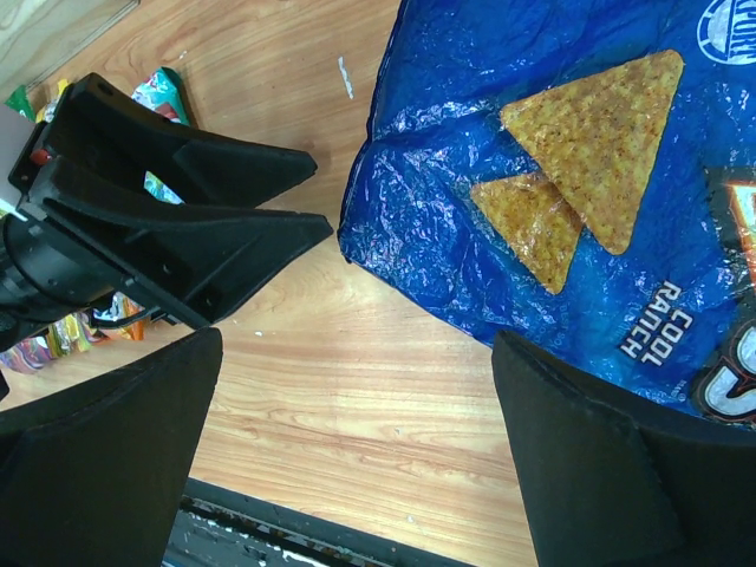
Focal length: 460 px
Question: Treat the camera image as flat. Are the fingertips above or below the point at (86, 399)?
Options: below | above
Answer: above

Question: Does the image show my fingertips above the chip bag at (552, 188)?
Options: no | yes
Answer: no

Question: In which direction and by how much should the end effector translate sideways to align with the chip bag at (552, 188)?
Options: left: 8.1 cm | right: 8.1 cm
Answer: right: 8.1 cm

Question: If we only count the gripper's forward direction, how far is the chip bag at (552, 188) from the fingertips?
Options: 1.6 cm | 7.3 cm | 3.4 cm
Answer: 7.3 cm

